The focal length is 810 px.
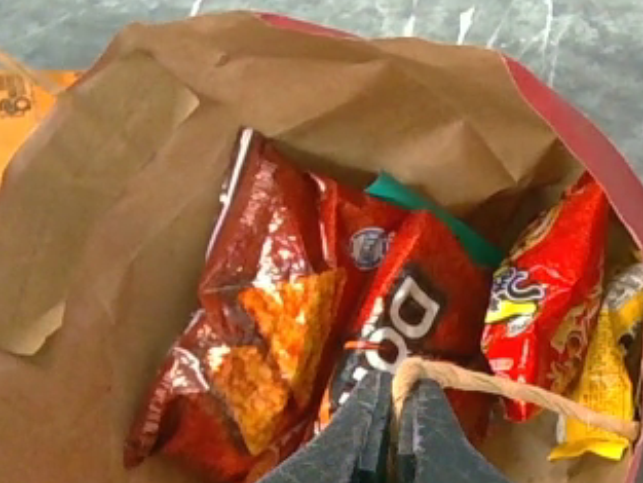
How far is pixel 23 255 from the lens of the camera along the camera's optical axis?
391 millimetres

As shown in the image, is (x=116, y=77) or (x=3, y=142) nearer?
(x=116, y=77)

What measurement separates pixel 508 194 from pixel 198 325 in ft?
0.583

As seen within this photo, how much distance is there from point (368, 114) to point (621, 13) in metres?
0.225

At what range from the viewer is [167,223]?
0.418 metres

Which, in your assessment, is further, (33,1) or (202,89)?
(33,1)

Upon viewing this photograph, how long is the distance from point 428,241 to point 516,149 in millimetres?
71

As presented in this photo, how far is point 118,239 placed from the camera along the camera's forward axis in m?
0.414

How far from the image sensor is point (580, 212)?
0.387 metres

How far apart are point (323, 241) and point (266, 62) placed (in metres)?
0.088

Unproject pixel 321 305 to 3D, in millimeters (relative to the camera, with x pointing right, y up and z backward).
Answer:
(1, -31, -396)

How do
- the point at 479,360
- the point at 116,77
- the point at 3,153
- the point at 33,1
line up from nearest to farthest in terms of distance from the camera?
1. the point at 116,77
2. the point at 479,360
3. the point at 3,153
4. the point at 33,1

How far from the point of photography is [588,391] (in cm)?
38.8

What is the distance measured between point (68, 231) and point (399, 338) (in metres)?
0.164

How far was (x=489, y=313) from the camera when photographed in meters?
0.398

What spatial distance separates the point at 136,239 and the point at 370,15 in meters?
0.270

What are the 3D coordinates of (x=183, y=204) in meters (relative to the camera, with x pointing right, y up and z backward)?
(-0.067, 0.018, -0.417)

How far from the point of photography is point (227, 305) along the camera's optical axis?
414 millimetres

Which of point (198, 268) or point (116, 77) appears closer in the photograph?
point (116, 77)

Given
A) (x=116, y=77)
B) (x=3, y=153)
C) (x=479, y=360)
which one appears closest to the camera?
(x=116, y=77)

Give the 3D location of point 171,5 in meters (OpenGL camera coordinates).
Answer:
(-0.116, 0.185, -0.672)

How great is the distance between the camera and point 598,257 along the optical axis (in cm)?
38.8

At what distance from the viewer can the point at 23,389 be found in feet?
1.303
